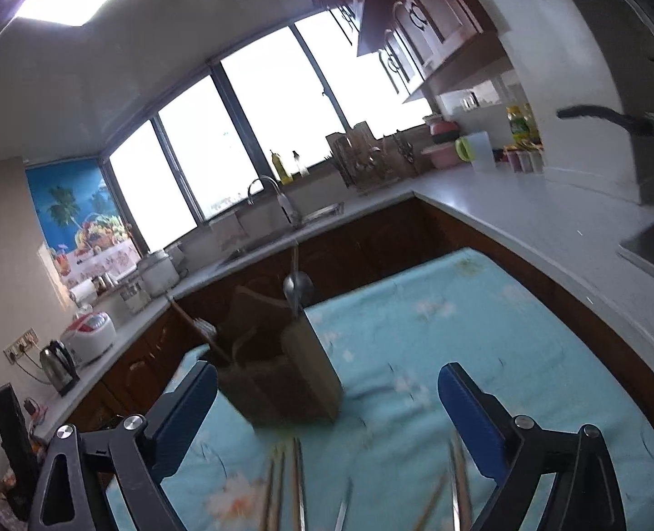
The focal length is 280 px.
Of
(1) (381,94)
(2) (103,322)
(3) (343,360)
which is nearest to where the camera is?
(3) (343,360)

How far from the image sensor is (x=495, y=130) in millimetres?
1086

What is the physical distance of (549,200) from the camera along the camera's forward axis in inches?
18.66

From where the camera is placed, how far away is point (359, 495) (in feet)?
0.664

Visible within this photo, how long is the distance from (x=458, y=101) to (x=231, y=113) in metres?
1.543

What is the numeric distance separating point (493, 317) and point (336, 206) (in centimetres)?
137.6

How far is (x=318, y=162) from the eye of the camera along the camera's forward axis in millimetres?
1738

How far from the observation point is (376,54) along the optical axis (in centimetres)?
143.4

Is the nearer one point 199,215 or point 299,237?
point 299,237

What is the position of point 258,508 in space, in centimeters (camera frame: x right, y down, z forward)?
(-7.7, 26.9, 21.7)

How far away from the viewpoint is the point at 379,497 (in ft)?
0.634

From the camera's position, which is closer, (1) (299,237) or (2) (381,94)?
(1) (299,237)

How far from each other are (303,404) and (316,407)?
0.016 meters

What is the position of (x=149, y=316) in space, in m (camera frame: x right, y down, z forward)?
(-0.962, 0.262, 1.283)

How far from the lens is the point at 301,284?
1.071 ft

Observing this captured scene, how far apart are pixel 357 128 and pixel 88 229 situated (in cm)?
209.3

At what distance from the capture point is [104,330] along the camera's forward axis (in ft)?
3.328
